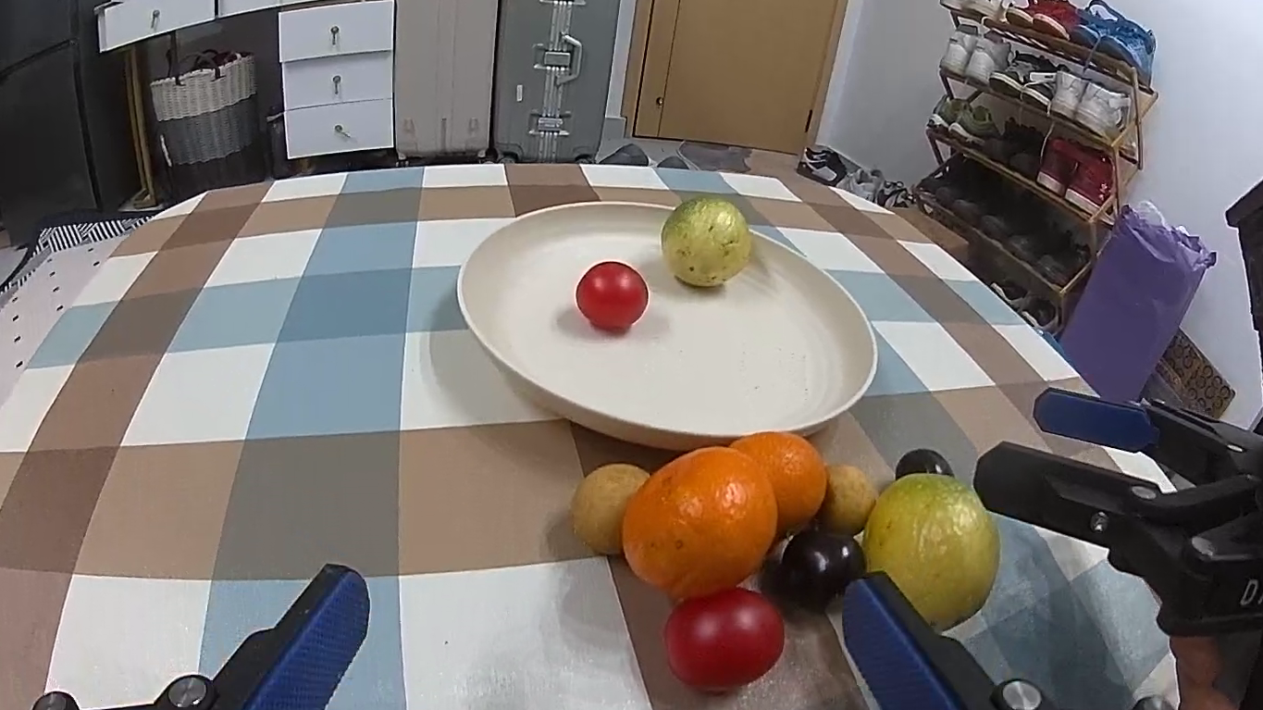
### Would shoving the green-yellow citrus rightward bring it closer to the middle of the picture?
no

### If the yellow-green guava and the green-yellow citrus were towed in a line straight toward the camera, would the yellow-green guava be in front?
no

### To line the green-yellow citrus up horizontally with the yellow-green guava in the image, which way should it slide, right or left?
left

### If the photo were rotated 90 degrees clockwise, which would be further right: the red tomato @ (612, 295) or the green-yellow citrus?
the red tomato

